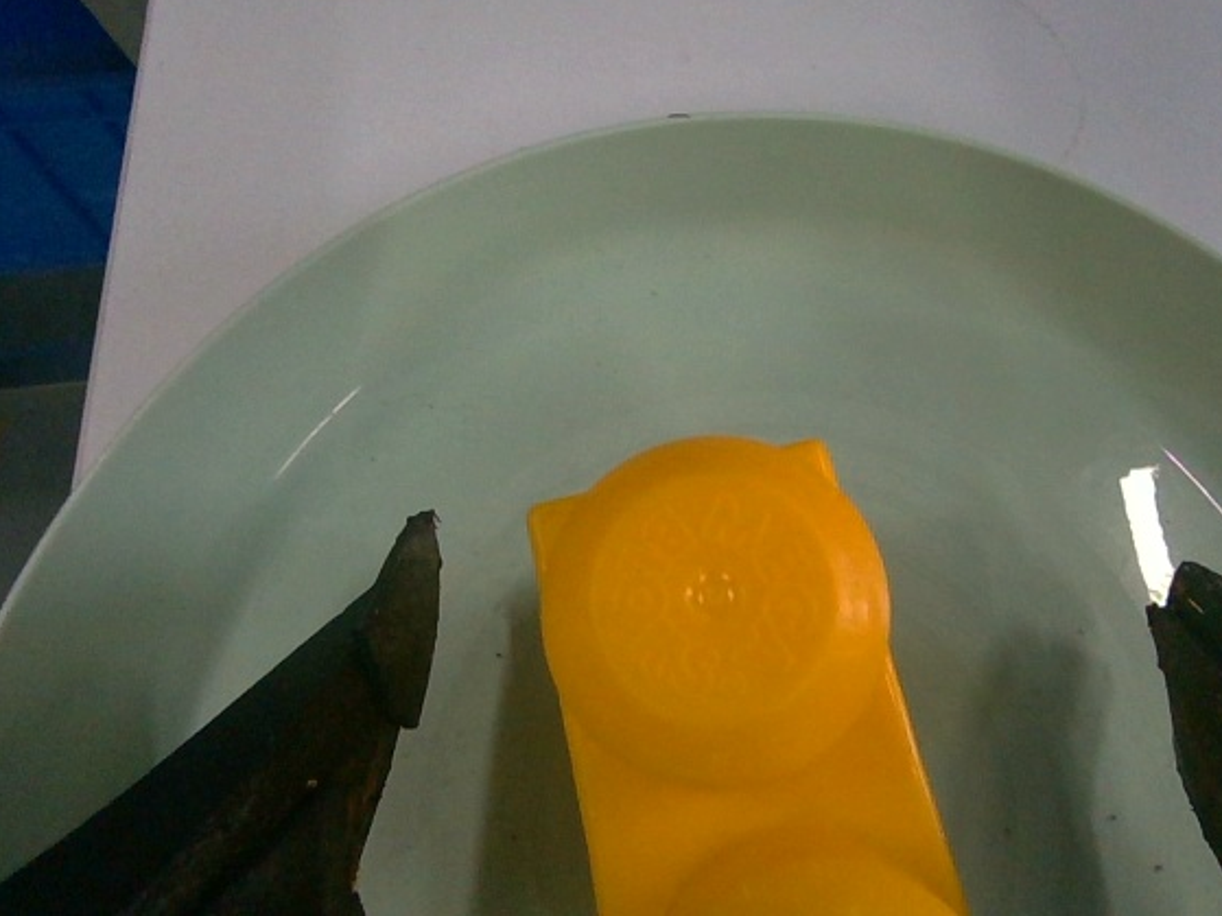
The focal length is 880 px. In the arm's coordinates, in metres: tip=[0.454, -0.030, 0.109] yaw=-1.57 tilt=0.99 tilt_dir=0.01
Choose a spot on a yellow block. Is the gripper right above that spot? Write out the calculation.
Yellow block: at (748, 768)
Going straight down, the gripper lands at: (786, 609)
Gap right in the picture ≈ -0.005 m
Gap up in the picture ≈ -0.018 m
Picture right, in the arm's axes = (cos(yaw), sin(yaw)) = (cos(-1.57), sin(-1.57)) = (0.001, -1.000)
Picture up, in the arm's axes = (-sin(yaw), cos(yaw)) = (1.000, 0.001)
Move = gap right * picture right + gap up * picture up = -0.005 * (0.001, -1.000) + (-0.018) * (1.000, 0.001) = (-0.018, 0.005) m
New position = tip + move = (0.454, -0.030) + (-0.018, 0.005) = (0.436, -0.025) m
Length of the move = sqrt((-0.018)^2 + 0.005^2) = 0.019 m
Lined up (within 0.02 m)? 0.019 < 0.02, so yes
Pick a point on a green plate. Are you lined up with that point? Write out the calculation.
Green plate: at (1002, 346)
Going straight down, the gripper lands at: (786, 609)
Gap right in the picture ≈ 0.034 m
Gap up in the picture ≈ 0.041 m
Picture right, in the arm's axes = (cos(yaw), sin(yaw)) = (cos(-1.57), sin(-1.57)) = (0.001, -1.000)
Picture up, in the arm's axes = (-sin(yaw), cos(yaw)) = (1.000, 0.001)
Move = gap right * picture right + gap up * picture up = 0.034 * (0.001, -1.000) + 0.041 * (1.000, 0.001) = (0.041, -0.034) m
New position = tip + move = (0.454, -0.030) + (0.041, -0.034) = (0.495, -0.064) m
Length of the move = sqrt(0.041^2 + (-0.034)^2) = 0.053 m
Lined up (within 0.02 m)? 0.053 >= 0.02, so no
